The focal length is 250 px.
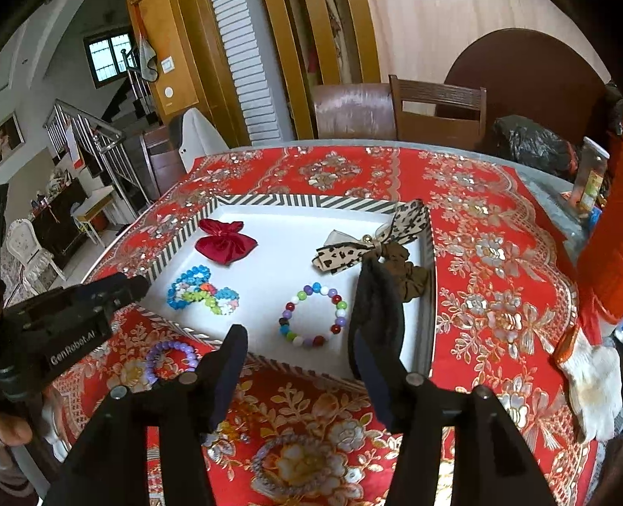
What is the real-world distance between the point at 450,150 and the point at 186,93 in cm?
123.2

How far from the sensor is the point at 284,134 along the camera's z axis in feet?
3.886

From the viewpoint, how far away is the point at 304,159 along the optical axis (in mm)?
538

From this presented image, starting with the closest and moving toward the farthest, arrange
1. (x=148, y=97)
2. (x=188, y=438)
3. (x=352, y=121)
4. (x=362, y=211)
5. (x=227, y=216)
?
(x=188, y=438)
(x=362, y=211)
(x=227, y=216)
(x=352, y=121)
(x=148, y=97)

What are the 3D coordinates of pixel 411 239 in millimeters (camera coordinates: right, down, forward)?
(122, -17, 284)

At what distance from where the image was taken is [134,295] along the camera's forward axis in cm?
15.0

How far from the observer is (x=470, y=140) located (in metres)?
0.731

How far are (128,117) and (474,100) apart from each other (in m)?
3.965

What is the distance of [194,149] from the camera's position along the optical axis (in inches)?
36.82

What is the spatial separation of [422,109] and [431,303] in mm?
1085

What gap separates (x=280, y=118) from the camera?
3.682ft

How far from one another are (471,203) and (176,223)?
1.756 feet

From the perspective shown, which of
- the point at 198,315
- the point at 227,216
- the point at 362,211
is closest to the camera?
the point at 198,315

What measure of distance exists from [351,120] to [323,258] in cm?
89.9

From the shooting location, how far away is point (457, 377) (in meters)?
0.166

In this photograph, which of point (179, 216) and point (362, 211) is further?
point (179, 216)

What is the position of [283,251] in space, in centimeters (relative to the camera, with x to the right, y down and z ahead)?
(-3.5, -0.2, 31.0)

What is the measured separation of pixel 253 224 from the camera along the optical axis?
36.5cm

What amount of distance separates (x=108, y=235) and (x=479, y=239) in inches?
129.00

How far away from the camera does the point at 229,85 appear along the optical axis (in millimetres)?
984

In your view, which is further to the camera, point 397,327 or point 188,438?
point 397,327

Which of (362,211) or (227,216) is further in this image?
(227,216)

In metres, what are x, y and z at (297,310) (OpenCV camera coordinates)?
(-0.014, 0.058, 0.243)
